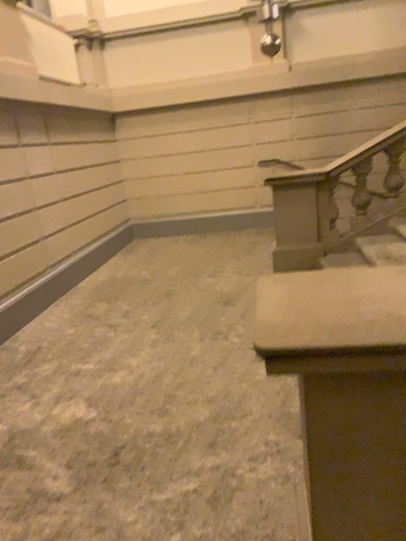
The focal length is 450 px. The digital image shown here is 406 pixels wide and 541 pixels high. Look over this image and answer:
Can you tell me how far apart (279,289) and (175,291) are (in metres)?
3.12

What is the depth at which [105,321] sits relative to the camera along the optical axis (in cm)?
374

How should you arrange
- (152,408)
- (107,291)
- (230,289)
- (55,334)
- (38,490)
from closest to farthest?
(38,490) → (152,408) → (55,334) → (230,289) → (107,291)

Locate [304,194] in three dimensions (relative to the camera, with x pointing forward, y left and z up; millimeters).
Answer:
(4293, -978, 670)

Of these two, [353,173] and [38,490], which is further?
[353,173]

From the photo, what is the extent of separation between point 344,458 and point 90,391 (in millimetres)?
1938

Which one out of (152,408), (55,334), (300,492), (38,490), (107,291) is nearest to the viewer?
(300,492)

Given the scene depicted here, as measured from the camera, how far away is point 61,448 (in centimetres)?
219

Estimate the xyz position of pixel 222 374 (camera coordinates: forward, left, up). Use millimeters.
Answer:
(2684, -119, -654)

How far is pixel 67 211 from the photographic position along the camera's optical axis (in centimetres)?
495

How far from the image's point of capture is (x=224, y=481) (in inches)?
72.8

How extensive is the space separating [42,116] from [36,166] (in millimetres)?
598

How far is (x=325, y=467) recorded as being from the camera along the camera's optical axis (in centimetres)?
106

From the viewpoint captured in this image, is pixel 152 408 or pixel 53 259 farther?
pixel 53 259

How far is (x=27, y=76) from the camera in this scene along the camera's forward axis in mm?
4285

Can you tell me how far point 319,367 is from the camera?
1.00m

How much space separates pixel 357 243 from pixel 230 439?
2789 millimetres

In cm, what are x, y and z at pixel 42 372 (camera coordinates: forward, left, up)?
(301, 107, -72)

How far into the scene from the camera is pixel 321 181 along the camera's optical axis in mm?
4293

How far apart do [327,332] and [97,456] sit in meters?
1.60

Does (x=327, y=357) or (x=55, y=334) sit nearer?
(x=327, y=357)

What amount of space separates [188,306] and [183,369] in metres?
1.08

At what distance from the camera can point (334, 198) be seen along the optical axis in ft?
14.2
